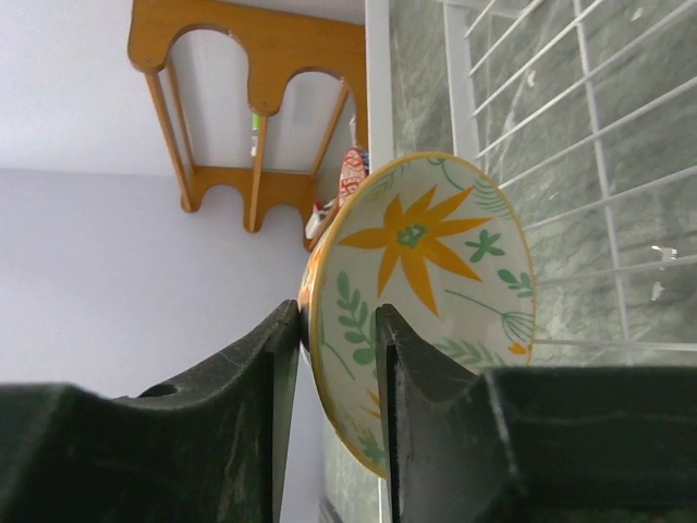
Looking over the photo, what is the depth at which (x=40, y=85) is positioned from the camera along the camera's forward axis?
63.6cm

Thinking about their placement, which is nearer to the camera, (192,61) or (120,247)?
(192,61)

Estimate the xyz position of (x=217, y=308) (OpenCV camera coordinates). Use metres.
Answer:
(-0.306, 0.110, 0.937)

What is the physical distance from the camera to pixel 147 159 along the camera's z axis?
2.892 feet

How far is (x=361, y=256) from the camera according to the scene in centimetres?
17.9

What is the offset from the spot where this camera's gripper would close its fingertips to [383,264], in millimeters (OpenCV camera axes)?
(15, -14, 36)

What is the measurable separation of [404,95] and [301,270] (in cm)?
58.4

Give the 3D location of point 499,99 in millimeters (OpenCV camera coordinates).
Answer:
(103, -115, 308)

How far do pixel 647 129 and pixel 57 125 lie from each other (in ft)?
2.866

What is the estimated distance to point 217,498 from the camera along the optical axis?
6.4cm

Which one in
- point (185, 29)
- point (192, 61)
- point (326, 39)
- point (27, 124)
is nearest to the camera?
point (185, 29)

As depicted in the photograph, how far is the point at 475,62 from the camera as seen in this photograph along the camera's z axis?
1.123 feet

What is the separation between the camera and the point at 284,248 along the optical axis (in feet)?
3.284

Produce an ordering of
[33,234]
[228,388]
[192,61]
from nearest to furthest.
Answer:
1. [228,388]
2. [192,61]
3. [33,234]

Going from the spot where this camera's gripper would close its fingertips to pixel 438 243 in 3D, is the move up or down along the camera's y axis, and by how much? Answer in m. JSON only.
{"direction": "up", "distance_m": 0.024}

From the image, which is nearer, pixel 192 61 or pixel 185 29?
pixel 185 29

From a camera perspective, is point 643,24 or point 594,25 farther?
point 594,25

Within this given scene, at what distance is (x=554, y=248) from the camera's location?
0.249 meters

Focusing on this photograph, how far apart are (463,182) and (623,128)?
9.2 centimetres

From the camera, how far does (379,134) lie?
0.237 m

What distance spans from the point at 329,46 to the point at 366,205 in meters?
0.456

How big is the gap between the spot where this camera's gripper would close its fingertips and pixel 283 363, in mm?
47

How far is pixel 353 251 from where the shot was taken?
17.7 cm

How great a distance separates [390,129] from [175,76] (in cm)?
54.8

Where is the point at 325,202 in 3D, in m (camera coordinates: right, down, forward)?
(-0.067, -0.118, 0.901)

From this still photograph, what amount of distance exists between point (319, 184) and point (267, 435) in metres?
0.886

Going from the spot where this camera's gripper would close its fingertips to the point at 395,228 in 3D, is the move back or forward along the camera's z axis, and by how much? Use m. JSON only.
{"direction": "forward", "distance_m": 0.038}
